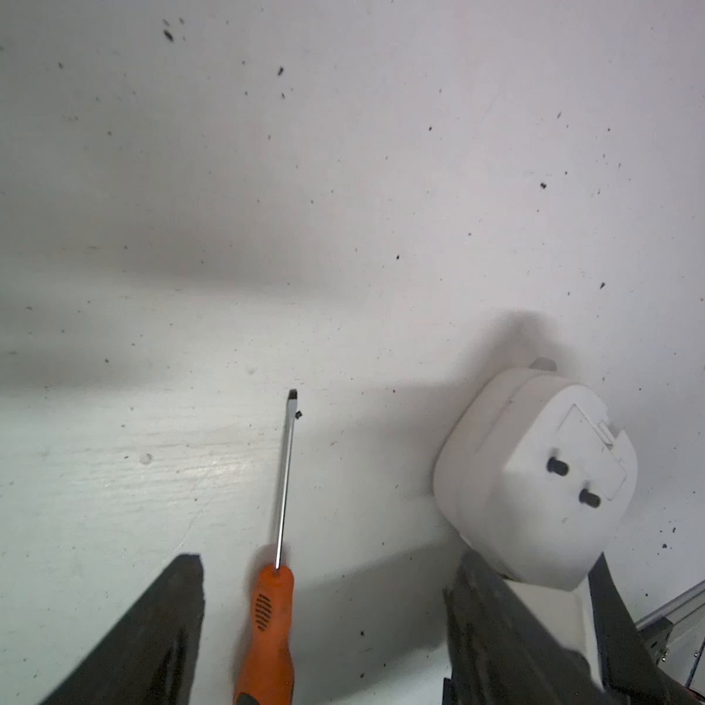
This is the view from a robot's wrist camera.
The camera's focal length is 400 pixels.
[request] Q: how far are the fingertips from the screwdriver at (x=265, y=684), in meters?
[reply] 0.117 m
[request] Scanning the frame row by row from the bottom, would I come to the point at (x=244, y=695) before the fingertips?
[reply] yes
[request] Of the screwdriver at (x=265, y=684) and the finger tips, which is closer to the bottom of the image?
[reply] the screwdriver at (x=265, y=684)
